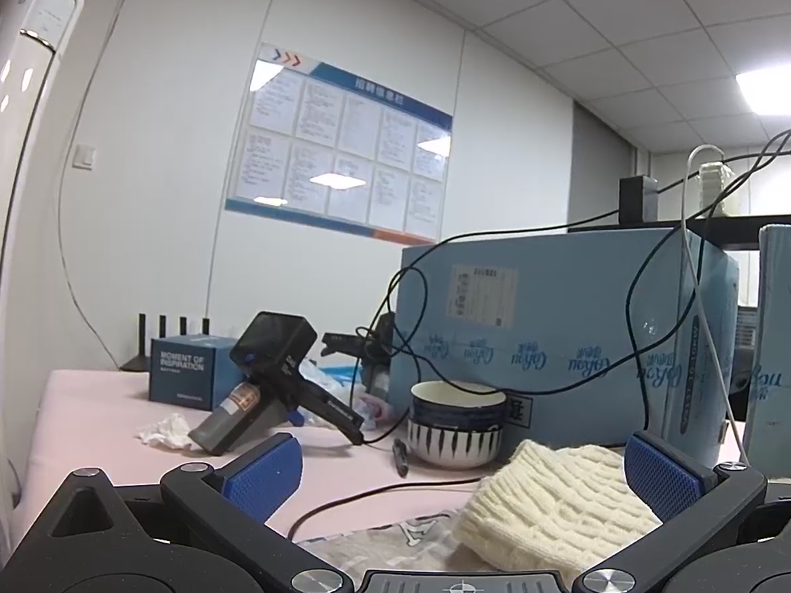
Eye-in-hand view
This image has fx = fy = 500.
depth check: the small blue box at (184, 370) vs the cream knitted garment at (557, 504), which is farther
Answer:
Between the small blue box at (184, 370) and the cream knitted garment at (557, 504), the greater distance from the camera belongs to the small blue box.
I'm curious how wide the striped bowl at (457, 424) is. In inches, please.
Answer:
For the striped bowl at (457, 424), the width is 4.2 inches.
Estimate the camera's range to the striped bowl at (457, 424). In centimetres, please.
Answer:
The camera sees the striped bowl at (457, 424) at a depth of 51.7 centimetres.
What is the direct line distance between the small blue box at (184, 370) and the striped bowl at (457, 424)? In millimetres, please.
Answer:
The estimated distance from the striped bowl at (457, 424) to the small blue box at (184, 370) is 403 millimetres.
